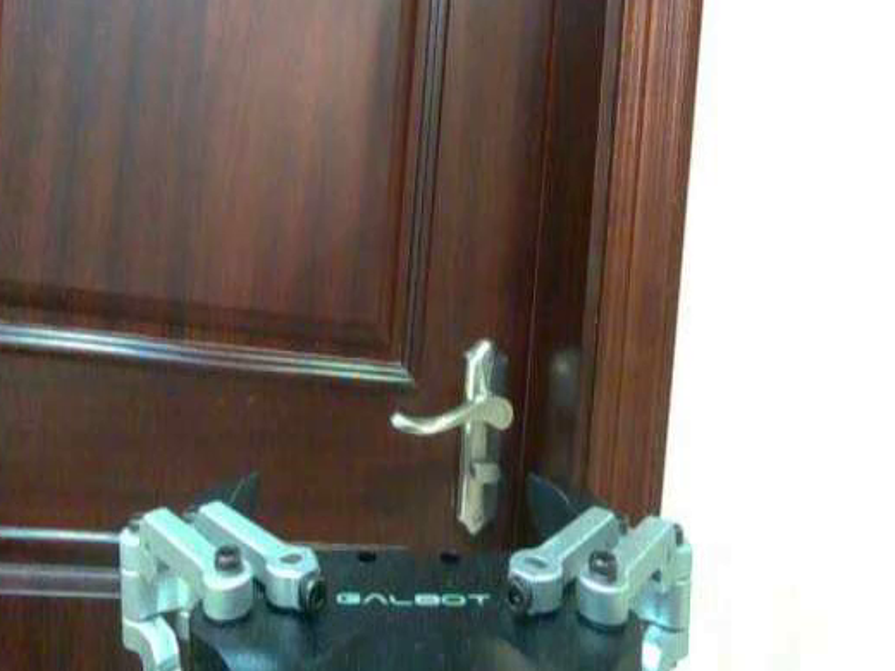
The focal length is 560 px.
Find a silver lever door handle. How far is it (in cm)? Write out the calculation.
Position in the image: (487, 408)
Edges: (391, 422), (511, 411)
Size in pixels = sqrt((511 - 391)^2 + (422 - 411)^2) = 121 px
Real size: about 11.0 cm
Depth = focal length * real size / size in pixels = 560 * 11.0 / 121 = 50.9 cm
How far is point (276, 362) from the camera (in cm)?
51.8
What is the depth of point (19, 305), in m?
0.486
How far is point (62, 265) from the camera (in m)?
0.492
